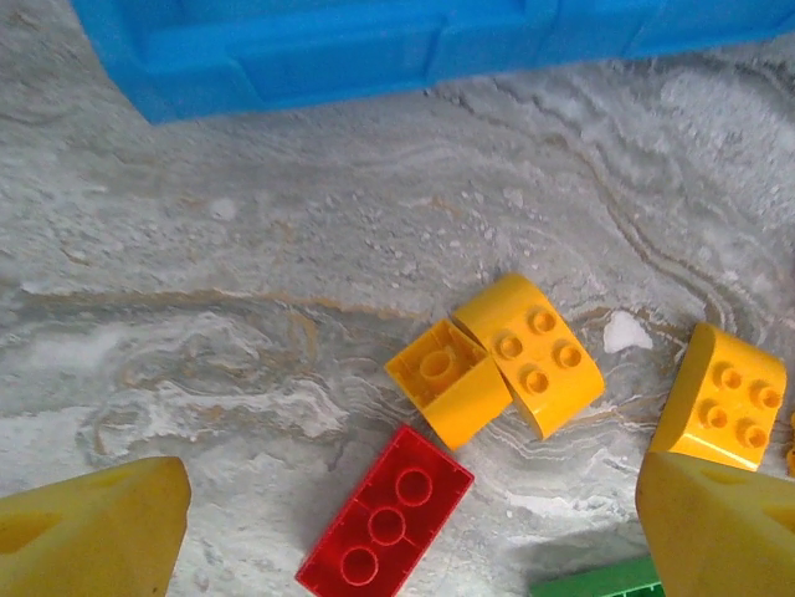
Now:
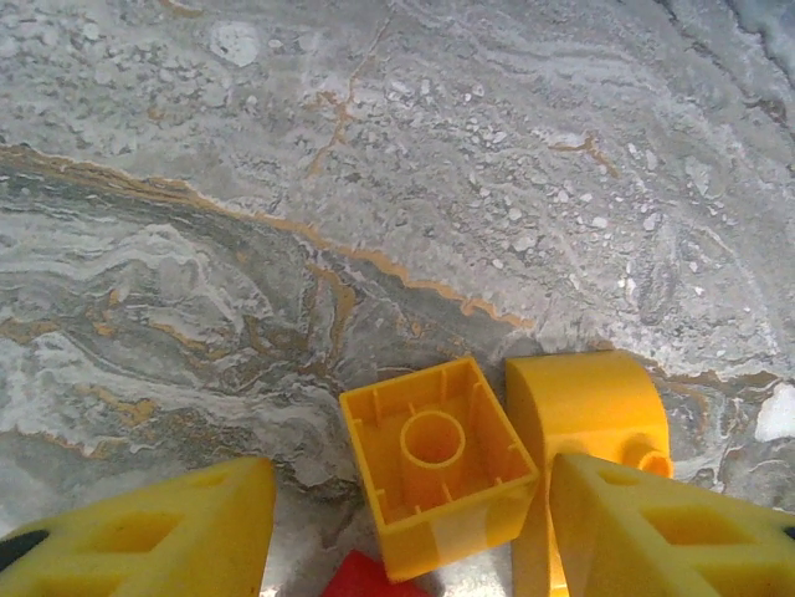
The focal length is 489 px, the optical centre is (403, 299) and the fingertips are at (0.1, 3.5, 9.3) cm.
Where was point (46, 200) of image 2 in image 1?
[149, 315]
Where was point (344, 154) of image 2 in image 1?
[291, 249]
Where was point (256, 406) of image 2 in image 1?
[274, 397]
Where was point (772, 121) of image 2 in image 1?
[557, 149]
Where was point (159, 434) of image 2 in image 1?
[227, 423]
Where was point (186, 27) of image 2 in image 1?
[198, 210]
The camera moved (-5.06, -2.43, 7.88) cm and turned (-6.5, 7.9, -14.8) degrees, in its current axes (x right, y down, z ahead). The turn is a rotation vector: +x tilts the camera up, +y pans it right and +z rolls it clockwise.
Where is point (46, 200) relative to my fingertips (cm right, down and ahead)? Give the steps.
In image 1: (149, 315)
Lens distortion: small
Corrected for the turn = (149, 315) rotated by (6.5, -7.9, 14.8) degrees = (66, 178)
Shift in y = 178 - 200 = -22 px
Pixels from centre = 178 - 299 = -121 px
Depth = (focal length * move down - pixels from centre * move ahead) / shift = (489 * (-2.43) - (-121) * 7.88) / (-22) = (-1188.27 - (-953.48)) / (-22) = -234.79 / (-22) = 10.7 cm
Right of the camera = (x - centre x) * depth / focal length = (46 - 403) * 10.7 / 489 = -7.8 cm
Down from the camera = (y - centre y) * depth / focal length = (200 - 299) * 10.7 / 489 = -2.2 cm
Offset = (right, down, depth) - fingertips = (-7.8, -2.2, 10.7) - (0.1, 3.5, 9.3) = (-7.9, -5.7, 1.4) cm
Between the fingers? no
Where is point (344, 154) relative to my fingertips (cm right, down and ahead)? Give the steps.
In image 1: (291, 249)
Lens distortion: small
Corrected for the turn = (291, 249) rotated by (6.5, -7.9, 14.8) degrees = (240, 151)
Shift in x = 240 - 344 = -104 px
Pixels from centre = 240 - 403 = -163 px
Depth = (focal length * move right - pixels from centre * move ahead) / shift = (489 * (-5.06) - (-163) * 7.88) / (-104) = (-2474.34 - (-1284.44)) / (-104) = -1189.9 / (-104) = 11.4 cm
Right of the camera = (x - centre x) * depth / focal length = (344 - 403) * 11.4 / 489 = -1.4 cm
Down from the camera = (y - centre y) * depth / focal length = (154 - 299) * 11.4 / 489 = -3.4 cm
Offset = (right, down, depth) - fingertips = (-1.4, -3.4, 11.4) - (0.1, 3.5, 9.3) = (-1.5, -6.9, 2.1) cm
Between the fingers? no
